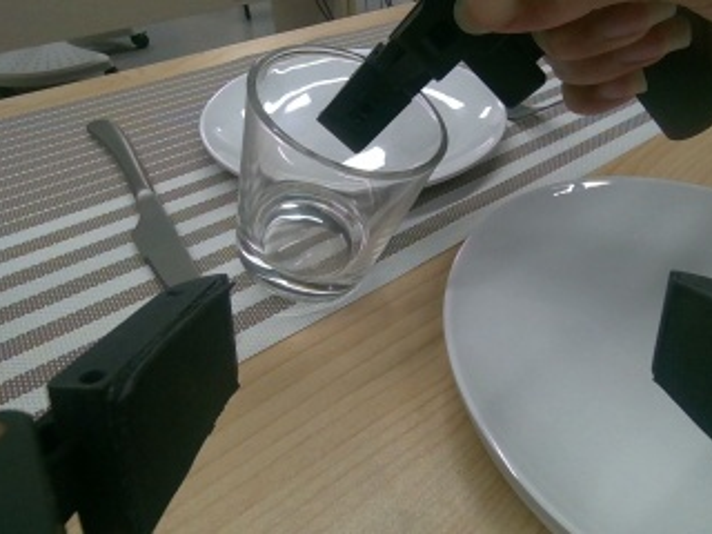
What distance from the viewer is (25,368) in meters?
0.21

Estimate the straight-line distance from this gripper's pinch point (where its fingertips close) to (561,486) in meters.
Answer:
0.08

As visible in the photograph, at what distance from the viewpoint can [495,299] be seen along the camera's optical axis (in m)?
0.20

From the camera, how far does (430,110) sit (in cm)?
19.4

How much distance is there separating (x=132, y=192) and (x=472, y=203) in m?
0.20

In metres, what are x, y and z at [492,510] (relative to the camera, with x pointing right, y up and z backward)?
(0.046, -0.081, -0.157)

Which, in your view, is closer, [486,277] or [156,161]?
[486,277]

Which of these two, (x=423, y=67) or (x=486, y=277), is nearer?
(x=423, y=67)

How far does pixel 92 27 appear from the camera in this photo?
1283 mm

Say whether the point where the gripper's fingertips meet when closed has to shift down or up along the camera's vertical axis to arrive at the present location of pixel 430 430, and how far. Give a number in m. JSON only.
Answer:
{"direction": "down", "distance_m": 0.054}

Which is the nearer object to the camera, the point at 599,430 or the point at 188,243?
the point at 599,430

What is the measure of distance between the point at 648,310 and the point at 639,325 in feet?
0.04

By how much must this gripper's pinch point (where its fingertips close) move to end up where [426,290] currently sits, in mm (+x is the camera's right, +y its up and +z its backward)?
(15, -4, -116)

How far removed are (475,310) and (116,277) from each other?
0.17 meters

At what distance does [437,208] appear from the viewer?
0.27m

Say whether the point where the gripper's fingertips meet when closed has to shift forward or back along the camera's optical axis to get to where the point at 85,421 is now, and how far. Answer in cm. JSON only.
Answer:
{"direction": "back", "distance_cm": 5.5}

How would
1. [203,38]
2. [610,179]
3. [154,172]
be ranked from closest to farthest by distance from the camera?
[610,179]
[154,172]
[203,38]

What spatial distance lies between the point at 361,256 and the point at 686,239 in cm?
16.6

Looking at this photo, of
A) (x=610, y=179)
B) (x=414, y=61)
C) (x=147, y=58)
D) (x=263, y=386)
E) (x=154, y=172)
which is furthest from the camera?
(x=147, y=58)

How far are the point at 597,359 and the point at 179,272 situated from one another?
19.3 cm

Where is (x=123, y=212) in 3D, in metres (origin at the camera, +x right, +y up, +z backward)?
(-0.130, 0.031, -0.282)

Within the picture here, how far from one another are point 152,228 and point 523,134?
0.796 ft

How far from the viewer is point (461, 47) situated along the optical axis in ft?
0.50

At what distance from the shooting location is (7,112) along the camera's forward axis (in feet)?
1.24

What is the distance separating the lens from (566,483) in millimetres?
148

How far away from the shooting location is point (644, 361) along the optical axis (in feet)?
0.63

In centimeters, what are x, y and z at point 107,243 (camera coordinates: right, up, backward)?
(-12.9, 1.2, -26.3)
